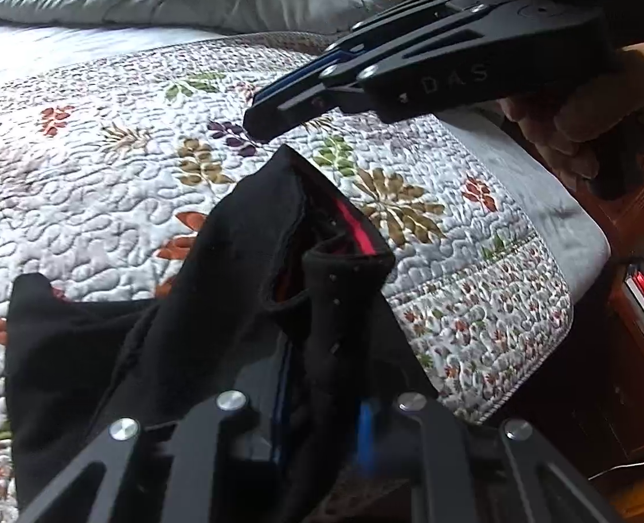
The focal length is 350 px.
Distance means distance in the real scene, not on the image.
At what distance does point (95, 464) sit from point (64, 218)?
12.56 inches

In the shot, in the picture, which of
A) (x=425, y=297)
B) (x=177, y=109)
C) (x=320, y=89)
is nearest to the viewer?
(x=320, y=89)

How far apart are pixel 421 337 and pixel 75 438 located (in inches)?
12.04

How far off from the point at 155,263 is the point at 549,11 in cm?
31.4

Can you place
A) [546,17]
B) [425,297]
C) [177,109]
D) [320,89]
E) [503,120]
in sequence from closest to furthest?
[546,17]
[320,89]
[425,297]
[177,109]
[503,120]

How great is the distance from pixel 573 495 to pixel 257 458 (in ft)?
0.228

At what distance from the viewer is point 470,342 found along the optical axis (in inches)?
13.70

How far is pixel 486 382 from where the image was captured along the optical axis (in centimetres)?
32.7

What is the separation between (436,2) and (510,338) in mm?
371

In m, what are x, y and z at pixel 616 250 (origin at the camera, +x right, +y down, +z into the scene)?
(0.778, -0.021, 0.688)

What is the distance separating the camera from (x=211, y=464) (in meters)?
0.059

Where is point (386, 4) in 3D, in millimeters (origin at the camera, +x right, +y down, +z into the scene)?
(163, -646, 707)

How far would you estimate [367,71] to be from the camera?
9.4 centimetres

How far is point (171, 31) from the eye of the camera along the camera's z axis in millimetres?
641

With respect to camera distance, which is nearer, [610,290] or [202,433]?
[202,433]

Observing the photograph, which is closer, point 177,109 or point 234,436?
point 234,436

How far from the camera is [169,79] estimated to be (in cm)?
49.1

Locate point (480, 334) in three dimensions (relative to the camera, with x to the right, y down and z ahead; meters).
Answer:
(0.177, 0.082, 0.360)

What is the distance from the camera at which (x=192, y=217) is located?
0.326 m

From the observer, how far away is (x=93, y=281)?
25.5cm

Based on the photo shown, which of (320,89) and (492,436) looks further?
(320,89)

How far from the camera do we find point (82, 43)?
54.7 cm

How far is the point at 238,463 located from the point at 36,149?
45.5cm
